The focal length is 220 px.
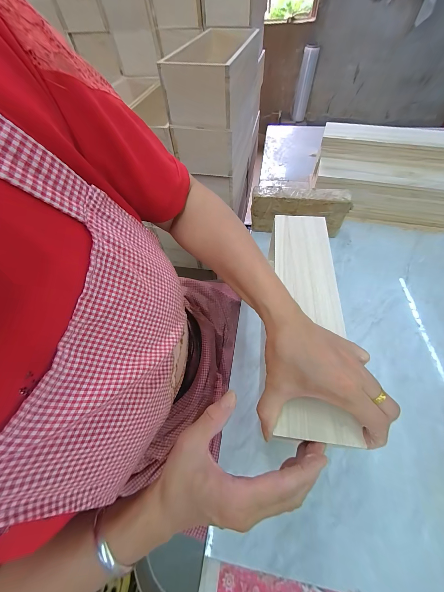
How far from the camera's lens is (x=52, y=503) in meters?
0.162

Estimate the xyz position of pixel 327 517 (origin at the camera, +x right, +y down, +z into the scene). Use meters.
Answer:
(0.129, 0.266, 0.280)

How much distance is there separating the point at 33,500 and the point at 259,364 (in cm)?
29.6

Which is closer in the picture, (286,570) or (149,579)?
(286,570)

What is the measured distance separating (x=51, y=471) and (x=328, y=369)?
218 mm

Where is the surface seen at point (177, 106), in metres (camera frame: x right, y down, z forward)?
(-0.081, -0.353, 0.398)

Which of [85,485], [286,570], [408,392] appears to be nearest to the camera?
[85,485]

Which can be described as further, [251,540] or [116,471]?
[251,540]

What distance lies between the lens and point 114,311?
18.3 cm

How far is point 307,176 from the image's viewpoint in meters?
0.685

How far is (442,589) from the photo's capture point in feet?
0.801

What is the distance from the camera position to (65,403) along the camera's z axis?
15.8 centimetres

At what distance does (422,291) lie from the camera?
1.440ft

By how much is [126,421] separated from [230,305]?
1.437 feet

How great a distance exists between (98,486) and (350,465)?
0.998 feet

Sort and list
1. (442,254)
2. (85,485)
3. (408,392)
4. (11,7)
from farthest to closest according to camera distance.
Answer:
(442,254), (408,392), (85,485), (11,7)

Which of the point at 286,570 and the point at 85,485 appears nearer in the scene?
the point at 85,485

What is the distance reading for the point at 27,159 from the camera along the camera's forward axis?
13.5 cm

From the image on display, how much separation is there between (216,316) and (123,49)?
2.607ft

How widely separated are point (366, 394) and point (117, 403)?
21.5 centimetres

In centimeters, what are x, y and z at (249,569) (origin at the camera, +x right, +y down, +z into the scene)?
(3.3, 31.2, 27.2)

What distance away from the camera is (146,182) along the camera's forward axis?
0.220 metres

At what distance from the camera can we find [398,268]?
0.472 meters
